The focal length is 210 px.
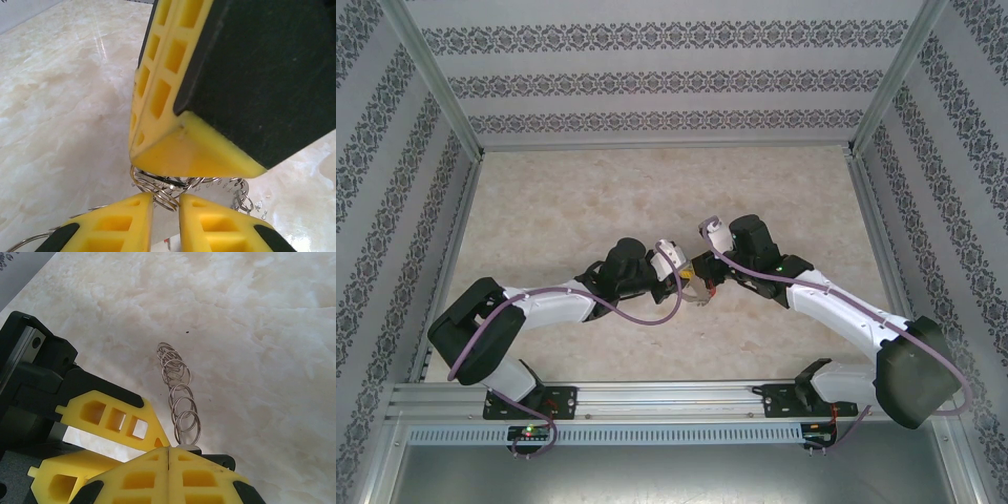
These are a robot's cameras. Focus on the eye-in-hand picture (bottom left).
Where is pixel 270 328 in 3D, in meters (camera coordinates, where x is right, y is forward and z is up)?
(0.124, 0.250, 0.063)

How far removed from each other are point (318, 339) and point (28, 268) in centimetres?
69.0

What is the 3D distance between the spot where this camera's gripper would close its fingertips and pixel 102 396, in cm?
4.3

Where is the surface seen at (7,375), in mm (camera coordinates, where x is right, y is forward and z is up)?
(-75, 95, 2)

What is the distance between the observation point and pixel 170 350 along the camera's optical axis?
0.289 meters

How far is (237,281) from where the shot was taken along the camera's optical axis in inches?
11.57

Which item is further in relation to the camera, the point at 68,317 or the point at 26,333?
the point at 68,317

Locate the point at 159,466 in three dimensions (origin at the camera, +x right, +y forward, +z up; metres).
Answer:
(-0.003, 0.073, -0.031)

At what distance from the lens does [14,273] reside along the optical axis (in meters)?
0.543

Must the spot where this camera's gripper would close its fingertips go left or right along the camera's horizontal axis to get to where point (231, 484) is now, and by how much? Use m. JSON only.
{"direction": "right", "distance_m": 0.019}

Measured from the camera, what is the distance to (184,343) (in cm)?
28.5

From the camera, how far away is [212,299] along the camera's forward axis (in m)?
0.298

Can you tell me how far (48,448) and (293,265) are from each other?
34.0cm

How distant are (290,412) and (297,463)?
0.049 m

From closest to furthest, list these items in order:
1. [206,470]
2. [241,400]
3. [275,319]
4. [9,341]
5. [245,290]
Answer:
[206,470], [9,341], [241,400], [275,319], [245,290]

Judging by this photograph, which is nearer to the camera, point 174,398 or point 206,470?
point 206,470

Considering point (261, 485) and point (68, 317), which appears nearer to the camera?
point (261, 485)

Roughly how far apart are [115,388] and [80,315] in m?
0.348

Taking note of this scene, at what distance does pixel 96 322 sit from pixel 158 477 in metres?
0.354

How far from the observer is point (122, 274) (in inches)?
15.59

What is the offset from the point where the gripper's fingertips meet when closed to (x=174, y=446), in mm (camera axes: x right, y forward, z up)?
(6, 146, -41)

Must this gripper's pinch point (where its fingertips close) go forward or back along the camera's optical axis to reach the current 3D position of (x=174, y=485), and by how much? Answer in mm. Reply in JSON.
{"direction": "back", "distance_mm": 31}

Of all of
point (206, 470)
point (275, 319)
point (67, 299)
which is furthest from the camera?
point (67, 299)

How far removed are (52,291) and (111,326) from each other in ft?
0.759

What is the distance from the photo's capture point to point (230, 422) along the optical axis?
22.5cm

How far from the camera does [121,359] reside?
0.314 metres

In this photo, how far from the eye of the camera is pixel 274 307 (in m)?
0.258
